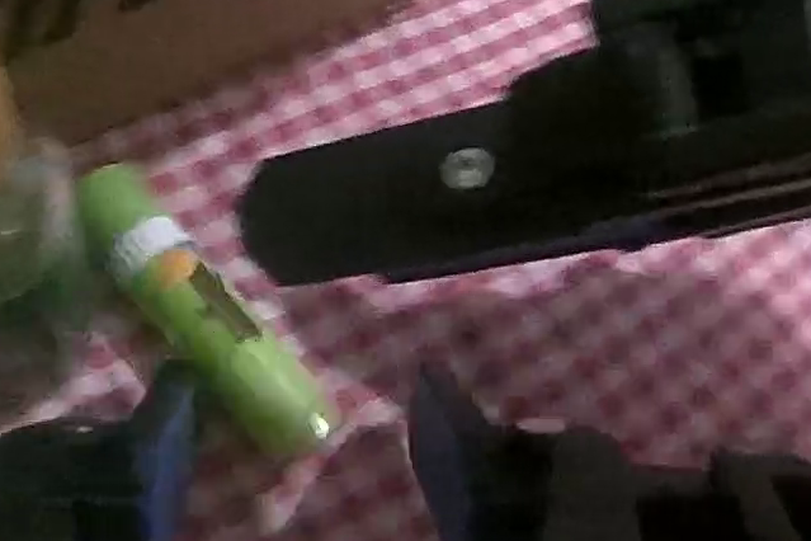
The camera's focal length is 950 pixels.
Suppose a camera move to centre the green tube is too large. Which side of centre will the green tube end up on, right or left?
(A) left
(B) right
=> B
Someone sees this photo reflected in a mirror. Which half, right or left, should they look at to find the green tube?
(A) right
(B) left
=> A
